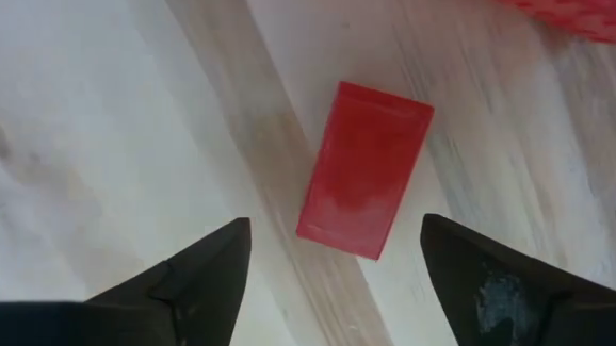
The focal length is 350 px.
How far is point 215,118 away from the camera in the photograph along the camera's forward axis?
139 millimetres

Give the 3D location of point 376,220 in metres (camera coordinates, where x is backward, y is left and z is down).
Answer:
(-0.125, -0.025, 0.017)

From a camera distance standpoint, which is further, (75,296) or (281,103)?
(75,296)

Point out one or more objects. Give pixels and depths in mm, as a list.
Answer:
- flat red rectangle (363, 169): 122 mm

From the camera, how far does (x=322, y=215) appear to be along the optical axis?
5.03 inches

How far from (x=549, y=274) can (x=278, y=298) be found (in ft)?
0.383

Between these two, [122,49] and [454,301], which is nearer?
[454,301]

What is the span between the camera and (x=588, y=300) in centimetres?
5.7

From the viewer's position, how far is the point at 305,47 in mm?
129

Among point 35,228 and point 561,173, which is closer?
point 561,173

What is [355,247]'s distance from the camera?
0.129 metres

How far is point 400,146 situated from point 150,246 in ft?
0.388

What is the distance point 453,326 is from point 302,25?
0.109 metres

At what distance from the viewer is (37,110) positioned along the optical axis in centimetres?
14.4

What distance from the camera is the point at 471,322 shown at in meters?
0.081

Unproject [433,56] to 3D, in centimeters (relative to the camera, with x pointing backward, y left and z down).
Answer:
(-12.6, -4.6, -4.3)

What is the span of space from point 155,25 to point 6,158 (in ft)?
0.300

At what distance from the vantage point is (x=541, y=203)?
0.451 ft
